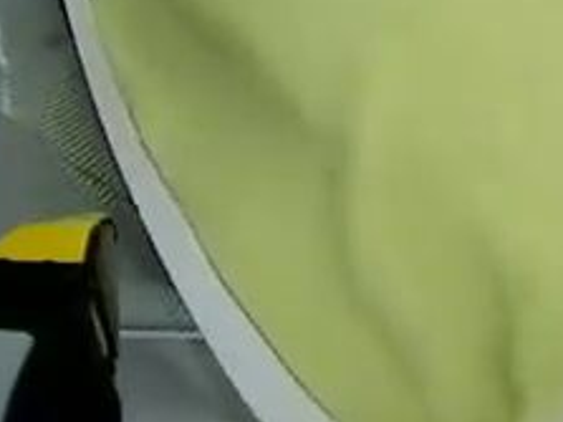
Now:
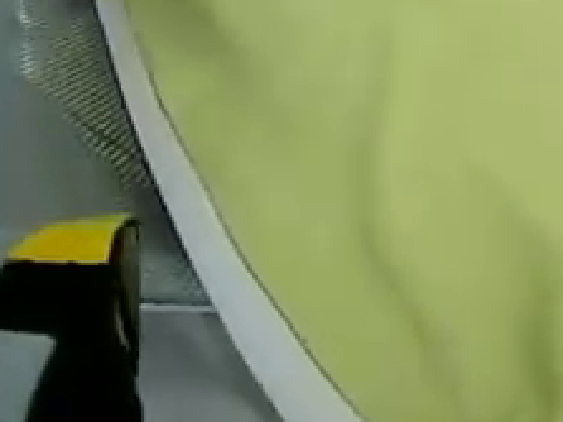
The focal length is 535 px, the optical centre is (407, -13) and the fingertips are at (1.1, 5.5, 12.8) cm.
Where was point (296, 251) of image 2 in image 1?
[273, 272]
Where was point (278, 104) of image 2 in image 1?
[256, 132]
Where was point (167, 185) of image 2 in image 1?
[148, 212]
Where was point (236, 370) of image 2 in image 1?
[226, 397]
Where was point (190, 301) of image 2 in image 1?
[177, 327]
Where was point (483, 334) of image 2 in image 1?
[451, 344]
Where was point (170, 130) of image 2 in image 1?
[147, 159]
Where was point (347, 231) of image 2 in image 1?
[322, 253]
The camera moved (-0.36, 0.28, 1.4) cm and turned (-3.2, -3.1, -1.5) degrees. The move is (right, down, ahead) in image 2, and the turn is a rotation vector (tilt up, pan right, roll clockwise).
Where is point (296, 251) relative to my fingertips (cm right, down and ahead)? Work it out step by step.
Match in image 1: (273, 272)
Lens distortion: too large to triangulate
Estimated depth ≈ 16.0 cm
Right of the camera ≈ -3.7 cm
Down from the camera ≈ 8.8 cm
Offset = (right, down, depth) − fingertips = (-3.7, 8.8, 16.0) − (1.1, 5.5, 12.8) = (-4.8, 3.3, 3.2) cm
Between the fingers? no
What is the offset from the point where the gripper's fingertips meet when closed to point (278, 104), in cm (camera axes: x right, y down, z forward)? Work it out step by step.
Match in image 1: (256, 132)
Lens distortion: too large to triangulate
Estimated depth ≈ 19.9 cm
Right of the camera ≈ -4.9 cm
Down from the camera ≈ 4.5 cm
Offset = (right, down, depth) − fingertips = (-4.9, 4.5, 19.9) − (1.1, 5.5, 12.8) = (-6.0, -1.0, 7.1) cm
Between the fingers? no
